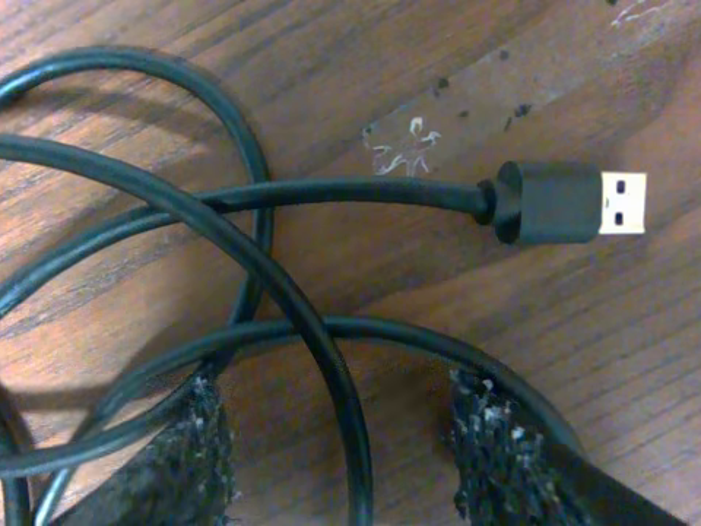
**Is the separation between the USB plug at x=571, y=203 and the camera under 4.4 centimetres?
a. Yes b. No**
b

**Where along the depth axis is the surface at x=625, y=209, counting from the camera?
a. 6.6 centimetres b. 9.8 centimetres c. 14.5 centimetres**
b

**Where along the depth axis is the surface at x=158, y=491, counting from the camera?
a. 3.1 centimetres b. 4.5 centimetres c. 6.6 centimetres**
c

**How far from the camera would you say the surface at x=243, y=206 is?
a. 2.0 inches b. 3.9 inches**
b

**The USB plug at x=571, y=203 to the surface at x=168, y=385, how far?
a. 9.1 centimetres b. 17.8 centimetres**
a

